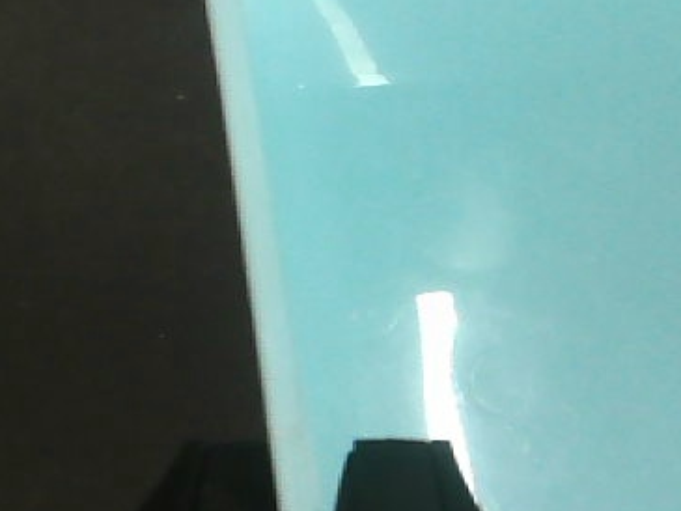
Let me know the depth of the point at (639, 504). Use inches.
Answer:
8.0
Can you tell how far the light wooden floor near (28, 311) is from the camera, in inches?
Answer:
not in the image
